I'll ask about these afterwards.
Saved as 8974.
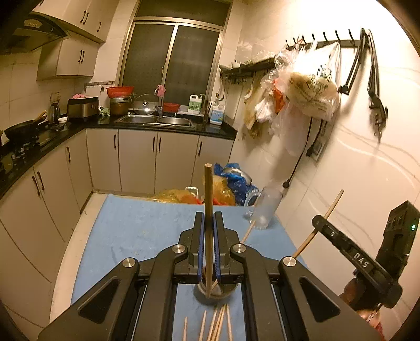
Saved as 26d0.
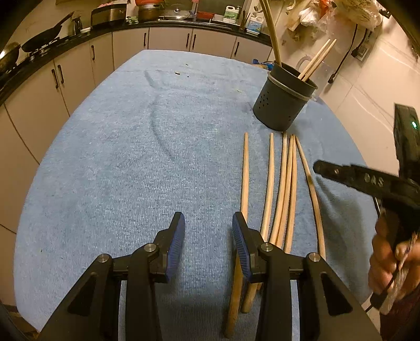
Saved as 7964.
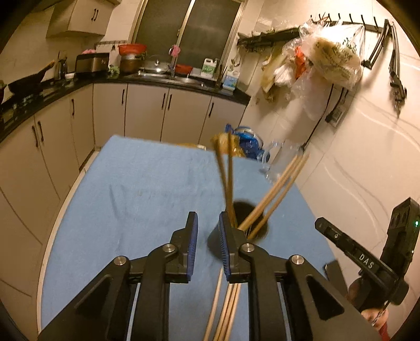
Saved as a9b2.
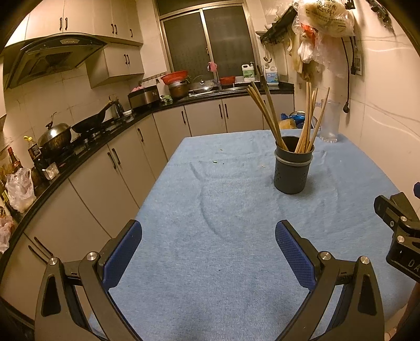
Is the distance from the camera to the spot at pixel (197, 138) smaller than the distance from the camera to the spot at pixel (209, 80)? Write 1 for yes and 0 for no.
1

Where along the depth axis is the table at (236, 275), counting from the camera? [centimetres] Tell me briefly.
Estimated at 19.7cm.

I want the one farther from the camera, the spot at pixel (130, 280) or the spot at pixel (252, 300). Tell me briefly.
Looks like the spot at pixel (130, 280).

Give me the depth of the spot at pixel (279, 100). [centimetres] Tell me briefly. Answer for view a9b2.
I'd estimate 130.6cm.

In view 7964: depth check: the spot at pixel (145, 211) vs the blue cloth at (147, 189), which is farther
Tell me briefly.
It would be the blue cloth at (147, 189).

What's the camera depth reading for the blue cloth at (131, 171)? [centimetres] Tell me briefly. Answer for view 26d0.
Around 15.0cm.

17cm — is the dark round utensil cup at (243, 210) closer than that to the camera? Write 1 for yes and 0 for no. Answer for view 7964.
0

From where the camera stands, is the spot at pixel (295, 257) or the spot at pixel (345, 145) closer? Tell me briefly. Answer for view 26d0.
The nearer one is the spot at pixel (295, 257).

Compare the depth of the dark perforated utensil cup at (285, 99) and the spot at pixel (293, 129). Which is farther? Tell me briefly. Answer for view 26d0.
The spot at pixel (293, 129).

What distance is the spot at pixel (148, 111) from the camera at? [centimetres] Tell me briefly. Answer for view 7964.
Maybe 126.9cm.

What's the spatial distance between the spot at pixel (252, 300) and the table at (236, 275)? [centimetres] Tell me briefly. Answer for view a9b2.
About 4.6cm apart.

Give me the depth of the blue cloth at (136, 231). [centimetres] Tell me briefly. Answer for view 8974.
Close to 44.6cm.

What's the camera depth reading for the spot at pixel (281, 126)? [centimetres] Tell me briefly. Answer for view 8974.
Roughly 64.6cm from the viewpoint.

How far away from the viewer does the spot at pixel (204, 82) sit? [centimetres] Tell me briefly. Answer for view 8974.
The depth is 172.4cm.

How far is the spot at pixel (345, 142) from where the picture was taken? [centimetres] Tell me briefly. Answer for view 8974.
I'd estimate 44.0cm.

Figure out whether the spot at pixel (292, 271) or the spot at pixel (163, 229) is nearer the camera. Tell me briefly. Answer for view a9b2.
Closer: the spot at pixel (292, 271)

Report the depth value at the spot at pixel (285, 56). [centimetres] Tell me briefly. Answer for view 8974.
Looks like 59.5cm.

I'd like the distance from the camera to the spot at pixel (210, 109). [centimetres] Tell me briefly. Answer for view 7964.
134.5cm or so.

